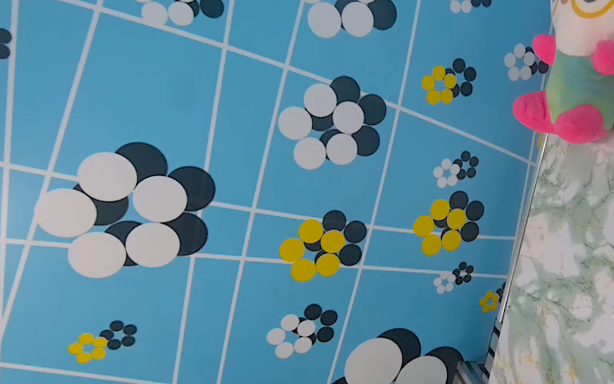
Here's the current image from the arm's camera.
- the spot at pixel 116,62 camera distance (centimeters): 54.6
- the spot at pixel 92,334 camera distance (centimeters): 61.7
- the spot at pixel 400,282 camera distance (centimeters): 63.3
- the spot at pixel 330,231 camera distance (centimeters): 60.8
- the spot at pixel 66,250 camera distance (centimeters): 59.1
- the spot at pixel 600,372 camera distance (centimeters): 38.1
